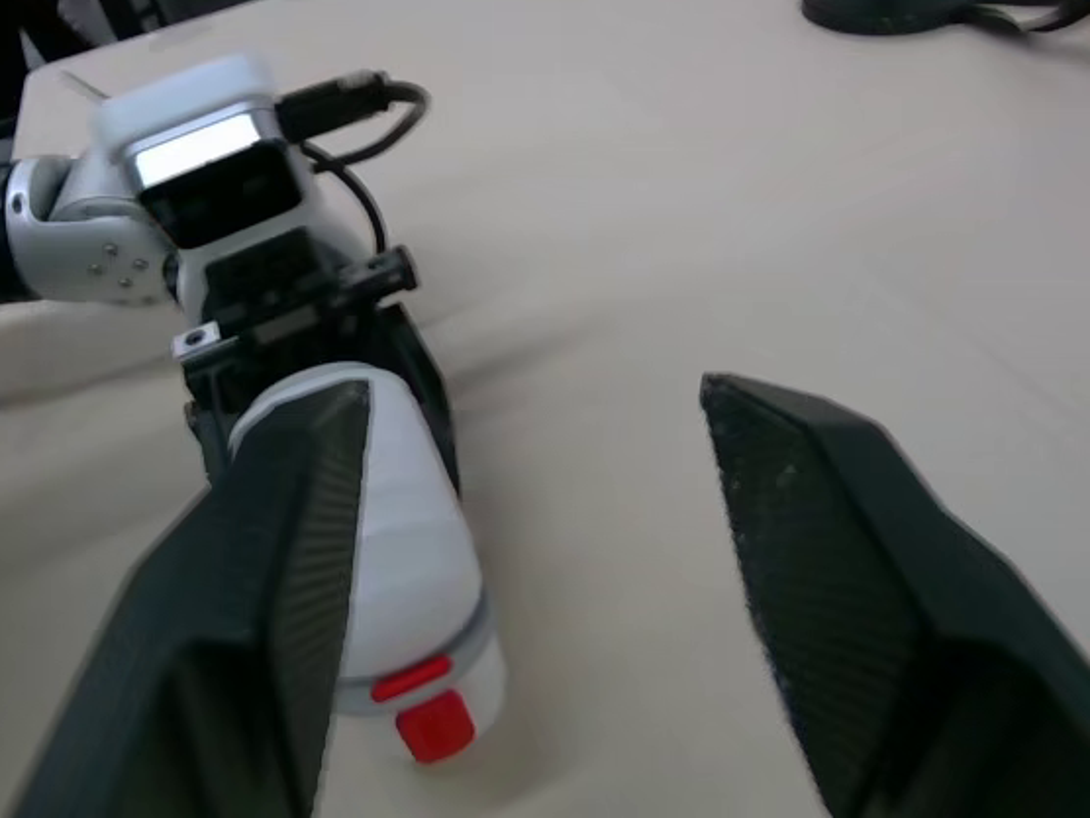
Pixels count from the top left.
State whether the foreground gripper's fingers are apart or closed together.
Apart
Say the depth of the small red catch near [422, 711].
166 mm
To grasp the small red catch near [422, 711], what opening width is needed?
16 mm
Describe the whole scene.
A white and black robot arm reaches in from the left over a pale tabletop, its black gripper around a smooth white object with two red parts near its end. Two dark, ridged gripper fingers frame the view in the foreground. A dark round-edged item with a cable sits at the top right.
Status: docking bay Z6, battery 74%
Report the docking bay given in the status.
Z6
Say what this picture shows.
A robot arm holds a white, rounded object with red parts above a pale surface, seen between two dark gripper fingers.
